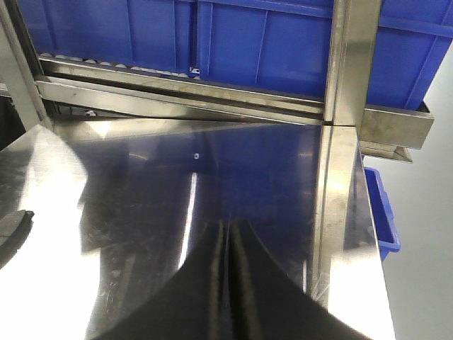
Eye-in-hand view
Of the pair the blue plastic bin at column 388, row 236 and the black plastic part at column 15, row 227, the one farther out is the blue plastic bin.
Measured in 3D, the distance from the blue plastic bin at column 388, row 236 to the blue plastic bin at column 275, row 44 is 0.646m.
